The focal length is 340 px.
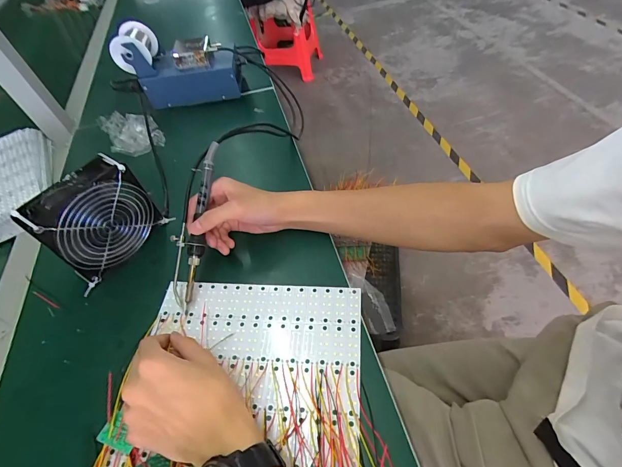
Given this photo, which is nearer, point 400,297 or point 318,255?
point 318,255

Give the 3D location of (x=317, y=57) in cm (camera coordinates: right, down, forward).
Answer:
(4.9, -117.9, 223.0)

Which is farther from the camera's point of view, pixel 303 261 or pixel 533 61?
pixel 533 61

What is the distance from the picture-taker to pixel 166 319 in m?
0.408

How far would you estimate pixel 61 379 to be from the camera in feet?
1.260

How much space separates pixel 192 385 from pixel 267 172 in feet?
1.342

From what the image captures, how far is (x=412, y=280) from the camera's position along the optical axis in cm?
121.6

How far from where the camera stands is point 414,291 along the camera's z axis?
119.2cm

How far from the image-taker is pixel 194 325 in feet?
1.313

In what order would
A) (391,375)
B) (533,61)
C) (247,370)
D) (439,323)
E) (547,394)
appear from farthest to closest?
(533,61)
(439,323)
(391,375)
(547,394)
(247,370)

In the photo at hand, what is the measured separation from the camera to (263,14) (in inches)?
71.25

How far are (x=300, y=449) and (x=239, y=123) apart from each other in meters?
0.531

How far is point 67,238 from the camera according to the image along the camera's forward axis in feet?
1.285

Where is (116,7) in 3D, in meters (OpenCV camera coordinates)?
(-0.698, -0.814, 1.228)

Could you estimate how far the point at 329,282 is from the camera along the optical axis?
41.4cm

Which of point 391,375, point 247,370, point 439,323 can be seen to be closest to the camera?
point 247,370

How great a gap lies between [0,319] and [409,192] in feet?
1.717

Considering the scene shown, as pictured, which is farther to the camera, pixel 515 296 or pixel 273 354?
pixel 515 296

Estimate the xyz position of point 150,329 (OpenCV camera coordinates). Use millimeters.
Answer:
(-184, 110, 402)

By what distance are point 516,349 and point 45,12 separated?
1801 millimetres

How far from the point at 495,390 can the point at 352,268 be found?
76.3cm

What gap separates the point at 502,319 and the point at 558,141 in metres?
1.084

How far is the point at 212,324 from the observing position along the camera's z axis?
39.9 cm
